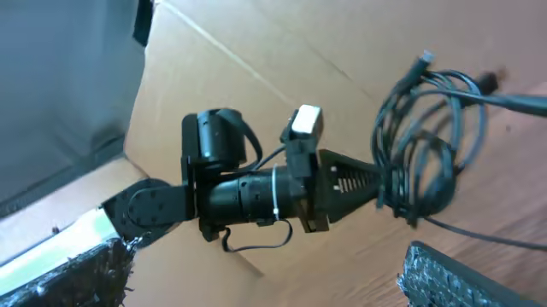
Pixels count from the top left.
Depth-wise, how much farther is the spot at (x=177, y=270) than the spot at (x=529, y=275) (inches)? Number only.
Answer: 28.7
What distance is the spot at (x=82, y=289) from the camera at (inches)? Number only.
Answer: 2.7
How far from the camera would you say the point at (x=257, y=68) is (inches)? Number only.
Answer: 26.7
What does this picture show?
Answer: A black robotic arm with a gripper is at a coiled bundle of dark cable, seen at a tilt against a tan background, with the dark, rough-textured fingers of the camera's own gripper at the lower edge.
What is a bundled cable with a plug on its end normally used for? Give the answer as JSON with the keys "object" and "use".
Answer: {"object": "cable", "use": "carrying power or data between devices"}
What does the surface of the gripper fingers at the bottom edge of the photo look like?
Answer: It is dark and looks rough and crinkled, with shiny flecks.
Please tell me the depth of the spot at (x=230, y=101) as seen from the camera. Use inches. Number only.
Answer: 29.9
